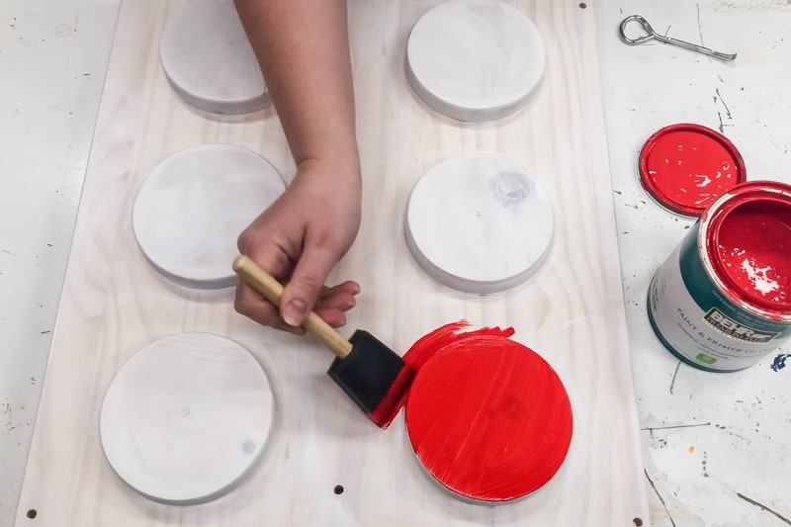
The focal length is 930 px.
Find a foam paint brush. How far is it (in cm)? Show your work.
Location: (352, 356)
Endpoints: (237, 257), (401, 403)
Apparent size = √((401 − 237)² + (403 − 257)²) = 220 px
Real size ≈ 15.4 cm
Distance = focal length × real size / apparent size = 930 × 15.4 / 220 = 65.1 cm
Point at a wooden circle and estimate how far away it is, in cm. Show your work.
Location: (187, 418)
Endpoints: (122, 478), (254, 359)
Apparent size = √((254 − 122)² + (478 − 359)²) = 178 px
Real size ≈ 12.8 cm
Distance = focal length × real size / apparent size = 930 × 12.8 / 178 = 66.9 cm
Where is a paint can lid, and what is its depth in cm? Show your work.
Location: (689, 167)
Endpoints: (639, 168), (744, 166)
Apparent size = √((744 − 639)² + (168 − 166)²) = 105 px
Real size ≈ 9.1 cm
Distance = focal length × real size / apparent size = 930 × 9.1 / 105 = 80.6 cm
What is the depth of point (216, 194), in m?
0.743
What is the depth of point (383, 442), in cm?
68.1
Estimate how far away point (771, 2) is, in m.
0.912
